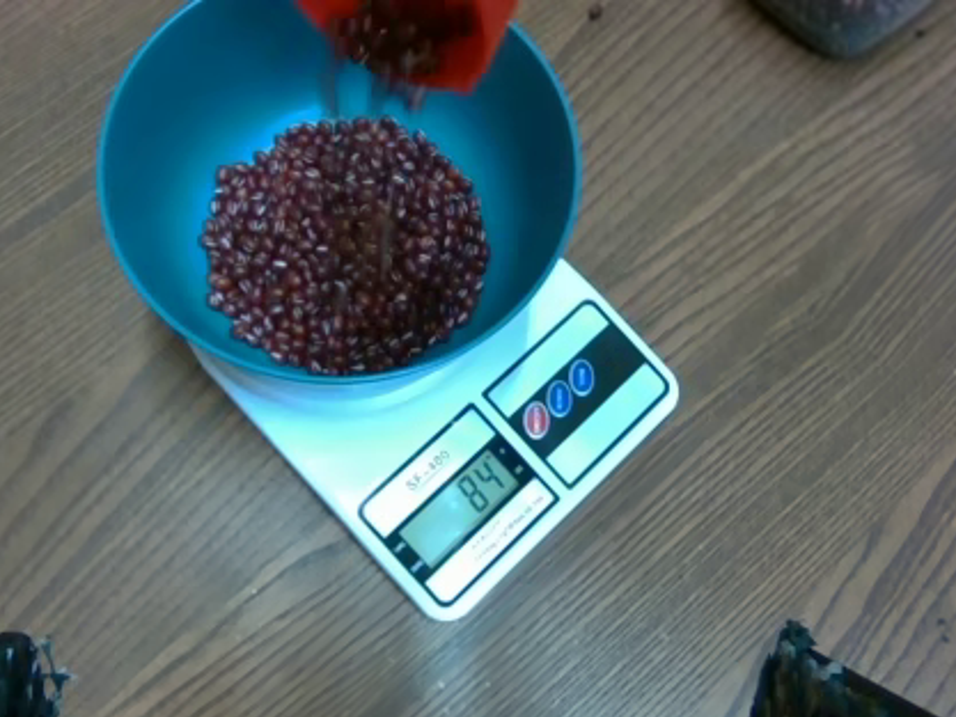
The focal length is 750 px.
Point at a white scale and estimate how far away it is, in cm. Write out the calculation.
Pixel: (450, 457)
Endpoints: (320, 494), (572, 270)
Span in pixels = sqrt((572 - 320)^2 + (494 - 270)^2) = 337 px
Physical span: about 14.9 cm
Distance = focal length * physical span / span in pixels = 750 * 14.9 / 337 = 33.2 cm
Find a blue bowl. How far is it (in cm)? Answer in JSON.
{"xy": [221, 83], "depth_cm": 29.7}
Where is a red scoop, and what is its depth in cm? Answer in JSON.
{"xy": [466, 56], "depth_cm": 18.3}
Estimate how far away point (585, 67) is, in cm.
39.3
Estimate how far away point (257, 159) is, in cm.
31.8
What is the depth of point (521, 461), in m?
0.32
